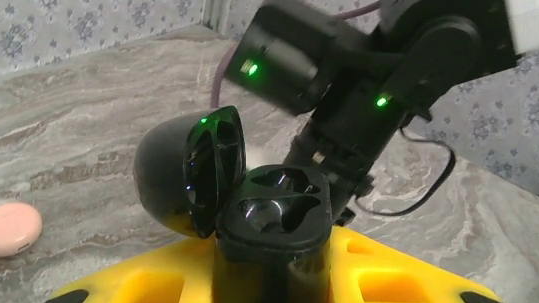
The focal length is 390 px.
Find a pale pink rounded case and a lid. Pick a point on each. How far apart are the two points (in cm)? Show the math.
Pale pink rounded case: pixel (9, 228), depth ≈ 32.7 cm
Lid: pixel (189, 164), depth ≈ 6.6 cm
Gap across the image ≈ 22.5 cm
Depth gap = 32.7 − 6.6 = 26.1 cm
Straight-line distance = √(gap across the image² + depth gap²) = √(22.5² + 26.1²) = 34.5 cm
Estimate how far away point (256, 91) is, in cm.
25.9
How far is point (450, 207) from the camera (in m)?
0.52
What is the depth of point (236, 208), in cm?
7.3
